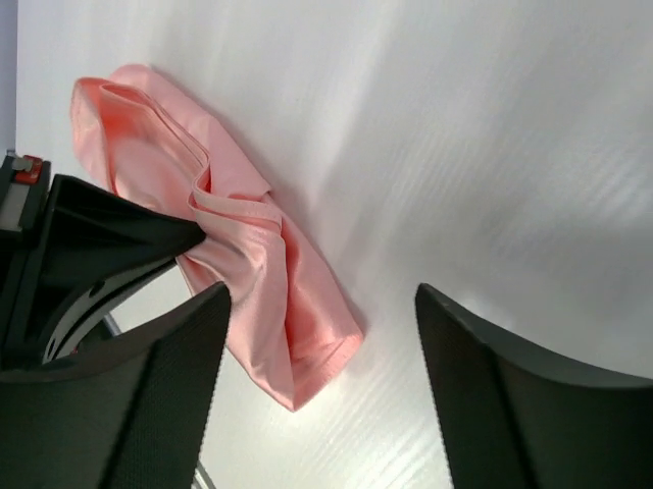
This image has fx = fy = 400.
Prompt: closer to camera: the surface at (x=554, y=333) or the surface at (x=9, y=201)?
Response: the surface at (x=554, y=333)

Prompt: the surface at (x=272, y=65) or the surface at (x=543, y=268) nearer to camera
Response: the surface at (x=543, y=268)

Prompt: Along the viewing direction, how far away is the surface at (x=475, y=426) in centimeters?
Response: 9.1cm

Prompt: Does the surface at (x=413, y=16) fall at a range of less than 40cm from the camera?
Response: yes

